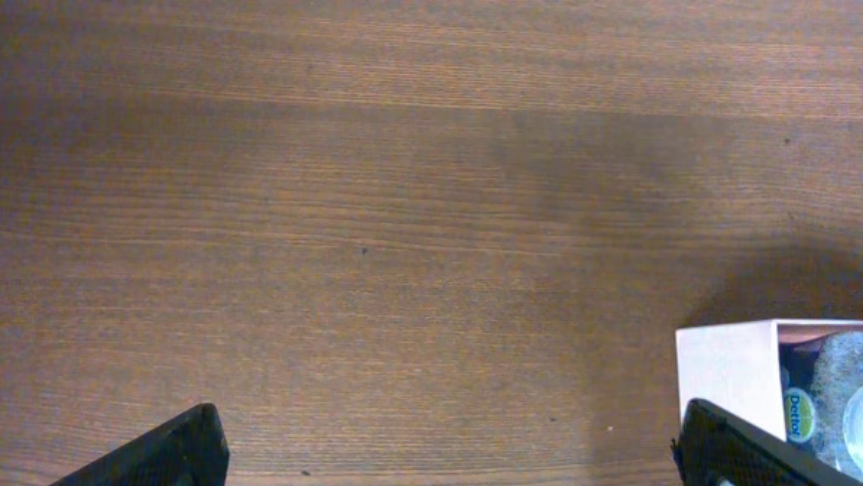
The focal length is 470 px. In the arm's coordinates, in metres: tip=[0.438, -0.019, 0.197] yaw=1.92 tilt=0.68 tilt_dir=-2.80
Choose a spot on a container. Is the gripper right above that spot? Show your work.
Container: at (724, 376)
Going straight down, the gripper lands at: (452, 389)
Error right in the picture ≈ 0.145 m
Error up in the picture ≈ 0.009 m
Picture right, in the arm's axes = (cos(yaw), sin(yaw)) = (cos(1.92), sin(1.92)) = (-0.342, 0.940)
Picture up, in the arm's axes = (-sin(yaw), cos(yaw)) = (-0.940, -0.342)
Move = error right · picture right + error up · picture up = 0.145 · (-0.342, 0.940) + 0.009 · (-0.940, -0.342) = (-0.058, 0.133) m
Target = tip + move = (0.438, -0.019) + (-0.058, 0.133) = (0.380, 0.114) m
Length of the move = √((-0.058)² + 0.133²) = 0.145 m
Lined up (within 0.02 m)? 0.145 ≥ 0.02, so no
